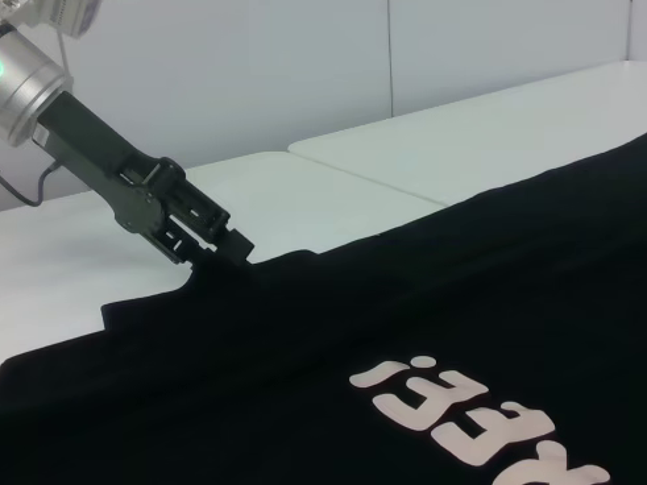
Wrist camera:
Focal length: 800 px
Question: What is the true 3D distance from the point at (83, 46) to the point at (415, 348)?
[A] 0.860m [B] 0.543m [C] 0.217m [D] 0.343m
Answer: [B]

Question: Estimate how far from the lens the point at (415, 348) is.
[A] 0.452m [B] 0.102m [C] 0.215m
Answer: [A]

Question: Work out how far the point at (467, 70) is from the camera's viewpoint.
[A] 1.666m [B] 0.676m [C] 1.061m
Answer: [C]

